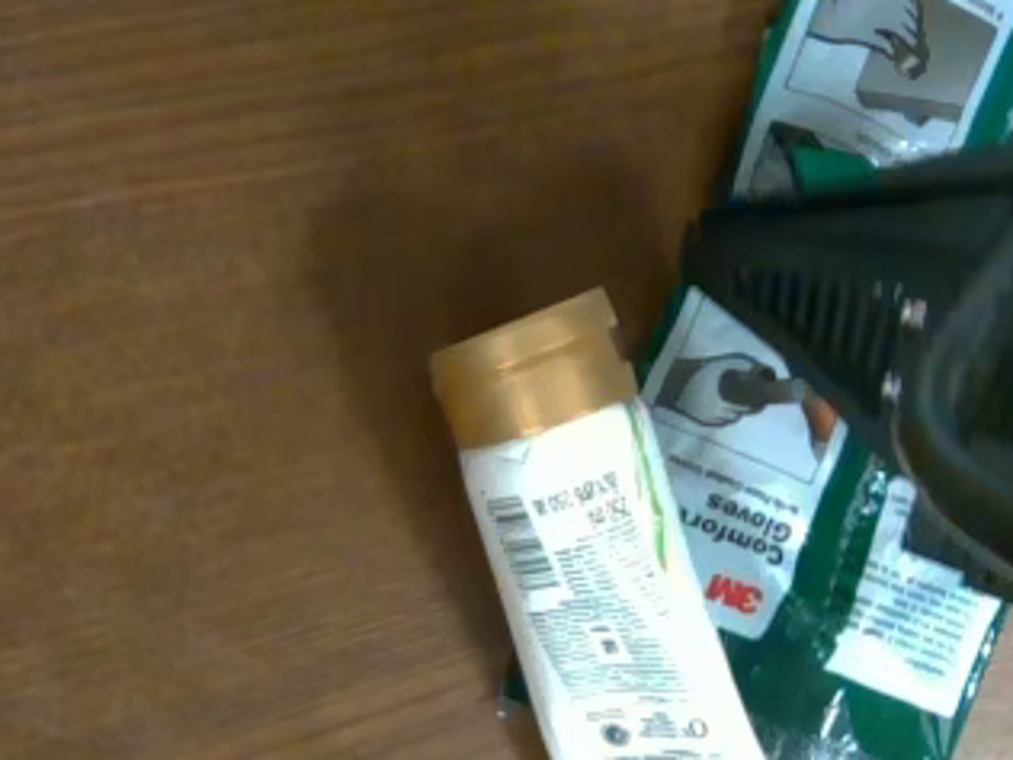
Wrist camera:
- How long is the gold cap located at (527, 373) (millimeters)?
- 42 millimeters
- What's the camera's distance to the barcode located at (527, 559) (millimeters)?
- 248 millimeters
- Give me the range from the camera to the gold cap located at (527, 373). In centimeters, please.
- 24.1 centimeters
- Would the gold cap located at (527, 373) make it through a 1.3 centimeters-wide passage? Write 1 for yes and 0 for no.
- 0
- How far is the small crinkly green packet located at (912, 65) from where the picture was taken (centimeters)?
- 28.2 centimeters
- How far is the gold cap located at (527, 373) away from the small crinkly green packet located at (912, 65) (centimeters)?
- 14.7 centimeters
